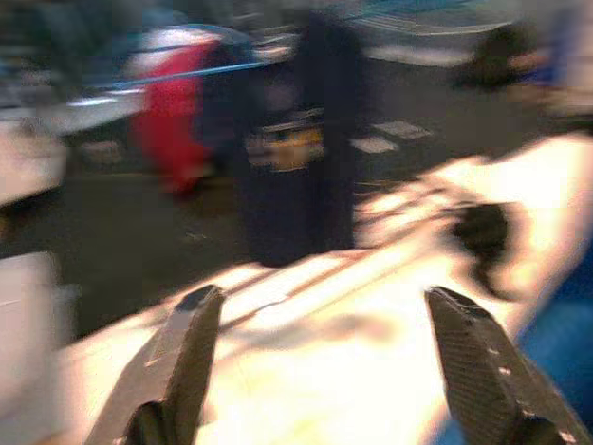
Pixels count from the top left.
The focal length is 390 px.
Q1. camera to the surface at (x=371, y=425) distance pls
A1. 81.7 centimeters.

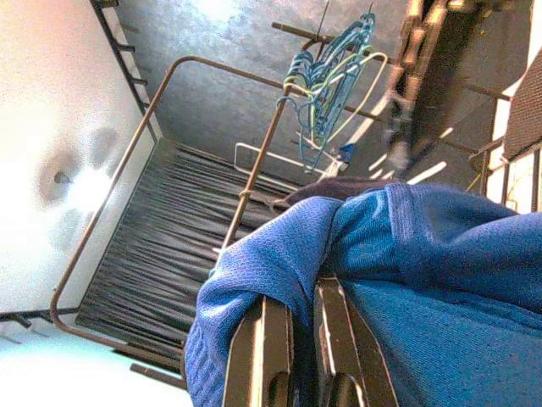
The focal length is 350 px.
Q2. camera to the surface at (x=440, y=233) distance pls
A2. 9.8 centimeters.

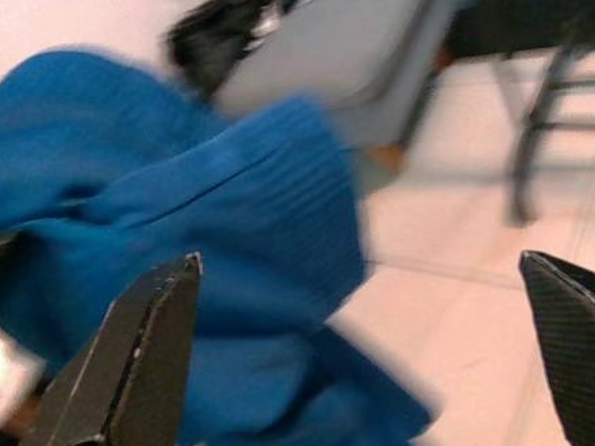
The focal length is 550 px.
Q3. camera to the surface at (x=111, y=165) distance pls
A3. 17.7 centimeters.

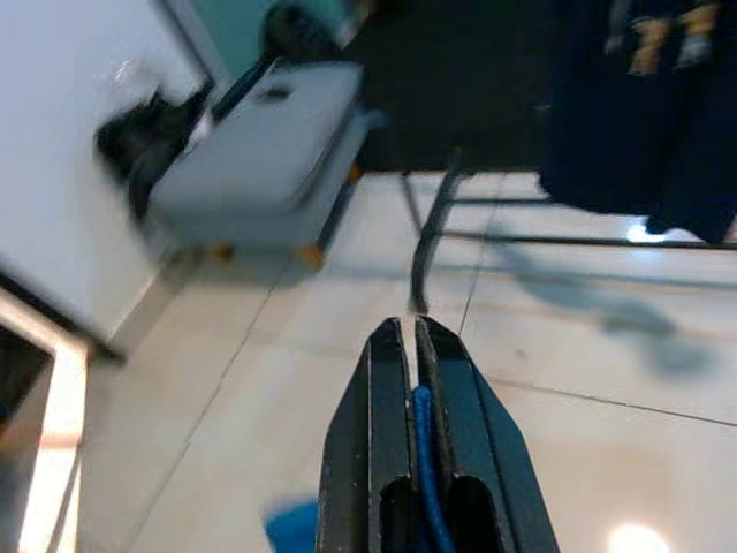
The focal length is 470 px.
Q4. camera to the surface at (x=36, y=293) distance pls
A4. 104.8 centimeters.

